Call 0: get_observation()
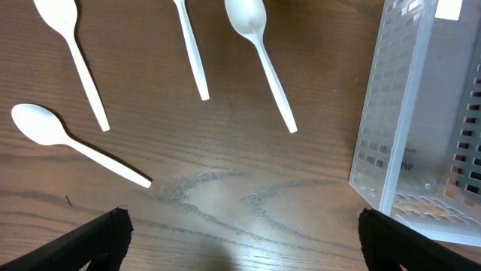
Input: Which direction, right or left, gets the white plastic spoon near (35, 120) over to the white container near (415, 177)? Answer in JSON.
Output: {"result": "right"}
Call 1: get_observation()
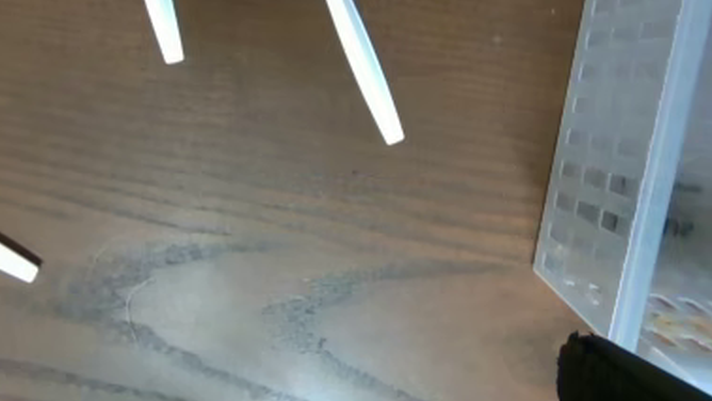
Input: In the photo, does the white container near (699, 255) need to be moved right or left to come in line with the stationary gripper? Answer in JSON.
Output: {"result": "left"}
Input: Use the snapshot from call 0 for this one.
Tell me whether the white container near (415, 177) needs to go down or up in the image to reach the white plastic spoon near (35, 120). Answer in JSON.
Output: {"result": "up"}
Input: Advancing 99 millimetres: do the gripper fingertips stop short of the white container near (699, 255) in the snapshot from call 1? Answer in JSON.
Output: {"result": true}
